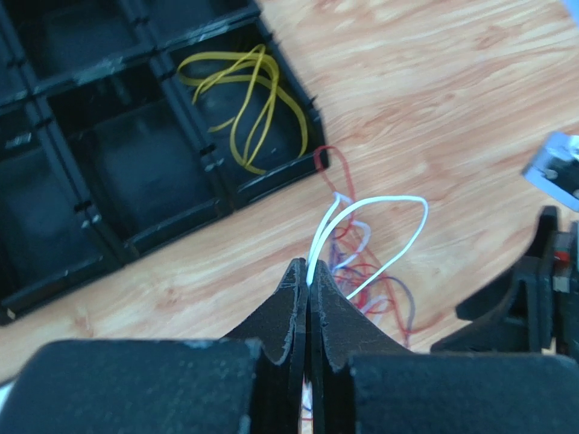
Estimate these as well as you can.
The estimated depth of the black tray near [42, 136] from the camera is 36.9 cm.
Between the black tray near [42, 136] and the spot at [308, 70], the distance is 30.8 cm.
Relative to the camera, the spot at [80, 50] sits at a depth of 47.6 cm.
From the camera's viewpoint, the closer of the spot at [439, 81] and the spot at [91, 331] is the spot at [91, 331].
The vector from the spot at [439, 81] to the spot at [107, 235] has a length of 45.1 cm.
Comparing how far the spot at [308, 70] and the spot at [101, 315] are from the camera, the farther is the spot at [308, 70].
The distance between the lens and the spot at [107, 235] is 37.0 cm.
Going straight from the spot at [91, 331] to the spot at [80, 50] covers 32.4 cm.
